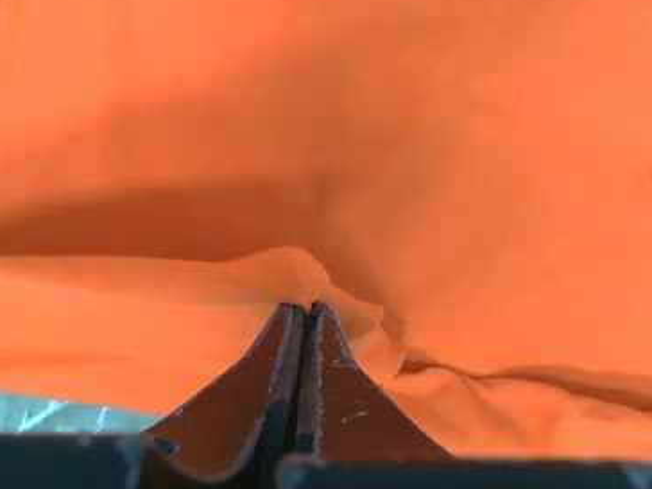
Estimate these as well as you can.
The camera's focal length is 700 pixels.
Query: Estimate depth: the point at (389, 188). Answer in cm. Reply in plain English.
Result: The depth is 28.3cm.
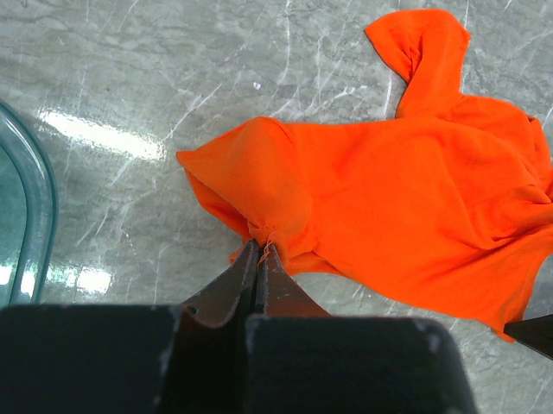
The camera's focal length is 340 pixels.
Query: Estimate depth: the point at (25, 147). Answer in cm. Reply in plain English.
Result: The depth is 18.9cm.
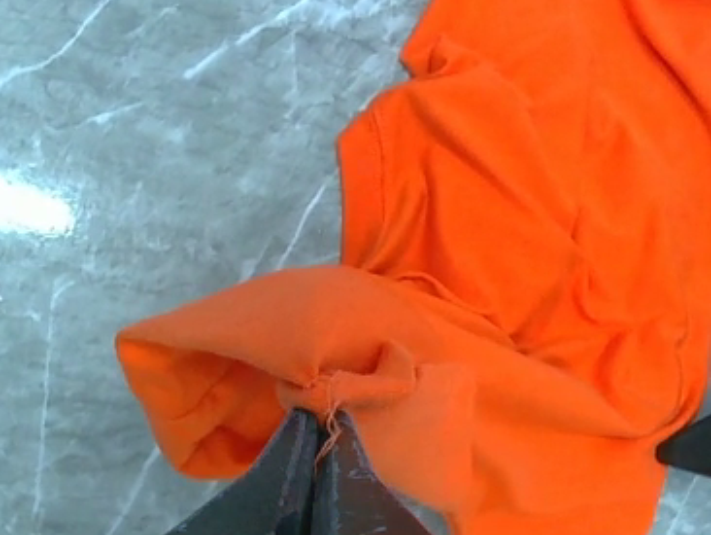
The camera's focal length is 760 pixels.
Query: Estimate depth: the point at (587, 104). Answer in cm. Reply in plain English.
Result: The depth is 40.0cm.
